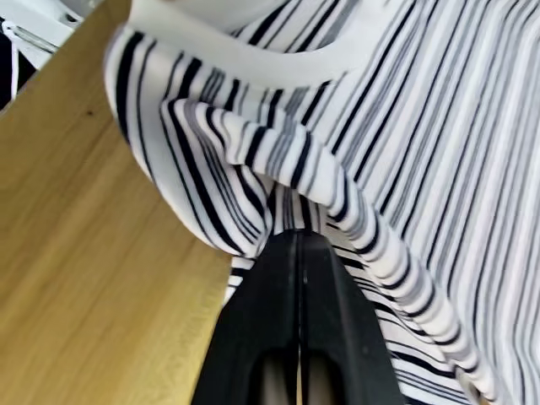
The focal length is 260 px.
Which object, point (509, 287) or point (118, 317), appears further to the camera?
point (509, 287)

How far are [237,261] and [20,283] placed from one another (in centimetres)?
8.1

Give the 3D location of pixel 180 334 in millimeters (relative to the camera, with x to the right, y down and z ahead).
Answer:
(-39, 50, 109)

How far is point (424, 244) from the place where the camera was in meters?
0.138

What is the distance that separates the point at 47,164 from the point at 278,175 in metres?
0.095

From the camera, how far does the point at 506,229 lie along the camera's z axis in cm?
16.1

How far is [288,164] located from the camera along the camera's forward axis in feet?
0.280

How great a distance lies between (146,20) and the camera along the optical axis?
9.6 centimetres

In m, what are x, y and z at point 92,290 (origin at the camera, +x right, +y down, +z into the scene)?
(-0.072, 0.029, 0.102)

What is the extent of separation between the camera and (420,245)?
138 millimetres

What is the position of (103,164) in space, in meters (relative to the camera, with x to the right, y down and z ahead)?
(-0.071, -0.022, 0.107)

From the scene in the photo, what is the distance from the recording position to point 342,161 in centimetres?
12.7

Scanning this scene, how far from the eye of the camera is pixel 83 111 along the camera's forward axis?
107 mm

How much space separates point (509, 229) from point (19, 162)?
259 millimetres

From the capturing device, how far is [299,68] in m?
0.121

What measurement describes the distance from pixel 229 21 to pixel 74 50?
2.66 inches

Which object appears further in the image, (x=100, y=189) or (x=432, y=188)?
(x=432, y=188)

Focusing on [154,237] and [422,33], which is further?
[422,33]

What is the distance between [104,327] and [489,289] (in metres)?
0.196

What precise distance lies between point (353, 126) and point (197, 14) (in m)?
0.086

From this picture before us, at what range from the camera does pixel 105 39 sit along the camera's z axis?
0.111 meters
